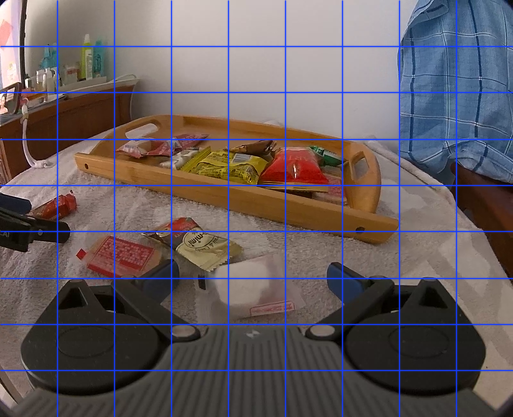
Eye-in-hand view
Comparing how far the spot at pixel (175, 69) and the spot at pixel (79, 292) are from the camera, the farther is the spot at pixel (175, 69).
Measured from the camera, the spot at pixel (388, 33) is 43 centimeters away.
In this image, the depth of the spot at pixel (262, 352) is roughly 5 centimeters.
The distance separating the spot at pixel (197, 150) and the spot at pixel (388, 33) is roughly 58 centimeters.
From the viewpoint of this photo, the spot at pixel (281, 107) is 63 centimeters away.
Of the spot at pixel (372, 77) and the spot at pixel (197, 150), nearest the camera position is the spot at pixel (197, 150).
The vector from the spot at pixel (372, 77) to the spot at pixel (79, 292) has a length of 69 centimeters.
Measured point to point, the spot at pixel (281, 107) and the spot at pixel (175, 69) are 36 centimeters apart.
